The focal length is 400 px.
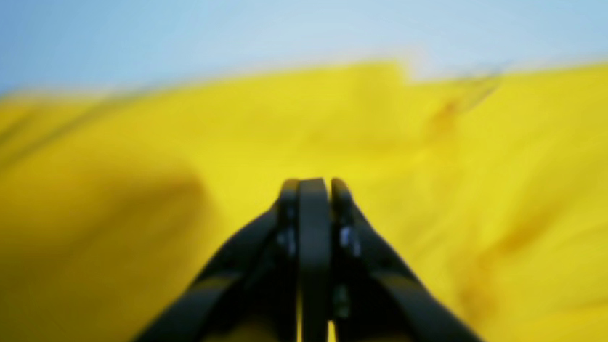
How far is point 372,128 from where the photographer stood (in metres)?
0.21

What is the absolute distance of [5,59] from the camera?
185 mm

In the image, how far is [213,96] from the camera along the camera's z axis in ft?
0.65

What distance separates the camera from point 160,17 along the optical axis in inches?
7.89

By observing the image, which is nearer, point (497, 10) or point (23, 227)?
point (23, 227)

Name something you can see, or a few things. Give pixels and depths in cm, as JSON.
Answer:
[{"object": "T-shirt", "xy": [564, 233], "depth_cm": 21.1}]

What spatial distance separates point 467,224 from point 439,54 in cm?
9.4

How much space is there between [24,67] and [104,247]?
9.0 centimetres

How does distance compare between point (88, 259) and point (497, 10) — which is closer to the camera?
point (88, 259)

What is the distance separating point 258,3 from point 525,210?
7.05 inches

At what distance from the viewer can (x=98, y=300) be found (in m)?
0.17

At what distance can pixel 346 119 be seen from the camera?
205 mm

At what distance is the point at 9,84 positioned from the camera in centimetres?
18.3

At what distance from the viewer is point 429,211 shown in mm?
203

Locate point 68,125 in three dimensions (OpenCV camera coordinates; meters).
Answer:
(-0.107, -0.020, 0.184)

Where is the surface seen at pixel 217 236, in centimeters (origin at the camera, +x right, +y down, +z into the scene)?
(-4.0, 3.1, 18.3)

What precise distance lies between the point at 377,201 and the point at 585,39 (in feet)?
0.56
